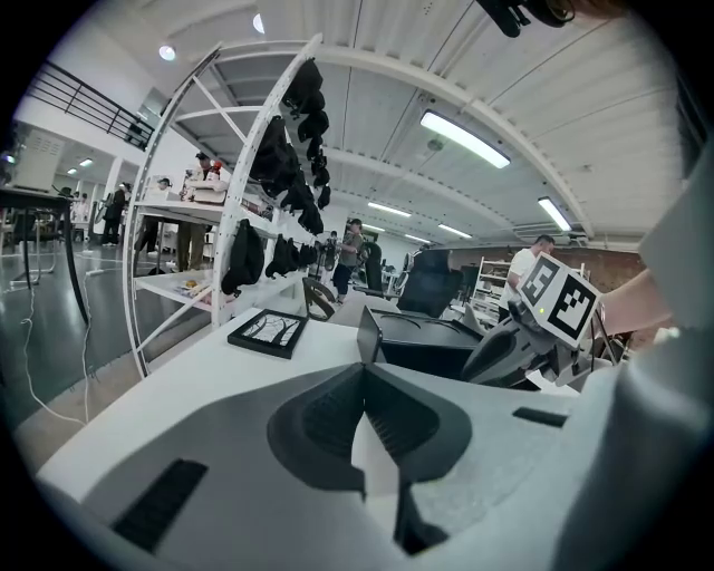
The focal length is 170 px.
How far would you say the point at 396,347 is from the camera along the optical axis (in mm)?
232

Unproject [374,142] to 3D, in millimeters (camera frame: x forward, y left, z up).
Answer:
(2242, -234, 2260)

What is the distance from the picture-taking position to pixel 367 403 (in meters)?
0.09

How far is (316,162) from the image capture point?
118.5 centimetres

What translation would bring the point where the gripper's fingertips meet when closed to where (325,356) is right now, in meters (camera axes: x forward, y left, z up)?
(0.164, 0.068, -0.075)

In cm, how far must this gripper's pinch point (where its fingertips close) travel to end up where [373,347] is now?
13.5

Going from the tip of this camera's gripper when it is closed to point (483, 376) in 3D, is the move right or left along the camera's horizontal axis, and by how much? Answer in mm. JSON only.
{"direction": "right", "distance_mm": 145}

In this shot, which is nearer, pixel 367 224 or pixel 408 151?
pixel 408 151

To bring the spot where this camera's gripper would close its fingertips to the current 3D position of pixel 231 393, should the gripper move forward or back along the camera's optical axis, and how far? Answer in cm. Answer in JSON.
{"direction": "forward", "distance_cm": 3.3}

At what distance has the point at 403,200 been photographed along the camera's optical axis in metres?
4.11

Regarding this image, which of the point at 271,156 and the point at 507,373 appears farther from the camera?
the point at 271,156

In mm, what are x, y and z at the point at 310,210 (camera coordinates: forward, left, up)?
(1312, 409, 604)

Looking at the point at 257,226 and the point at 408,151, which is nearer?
the point at 257,226

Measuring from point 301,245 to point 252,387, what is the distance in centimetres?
145.6

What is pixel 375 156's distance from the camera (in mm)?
2649

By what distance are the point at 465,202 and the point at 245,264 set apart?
406.1 cm

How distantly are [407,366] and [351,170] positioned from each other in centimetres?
386.8

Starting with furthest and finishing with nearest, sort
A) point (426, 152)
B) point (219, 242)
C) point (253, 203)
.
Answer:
1. point (426, 152)
2. point (253, 203)
3. point (219, 242)

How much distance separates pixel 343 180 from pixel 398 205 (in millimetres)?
1633

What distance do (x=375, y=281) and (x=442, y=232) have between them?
13.540 ft

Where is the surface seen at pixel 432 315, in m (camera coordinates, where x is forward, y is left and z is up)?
(1.007, -0.459, -0.208)

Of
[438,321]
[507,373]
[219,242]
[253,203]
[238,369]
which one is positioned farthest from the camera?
[253,203]

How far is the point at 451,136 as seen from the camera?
1338 millimetres

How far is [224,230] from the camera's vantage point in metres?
0.42

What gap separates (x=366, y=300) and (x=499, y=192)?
356.9 cm

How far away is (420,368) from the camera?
0.25m

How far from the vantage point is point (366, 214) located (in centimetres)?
456.7
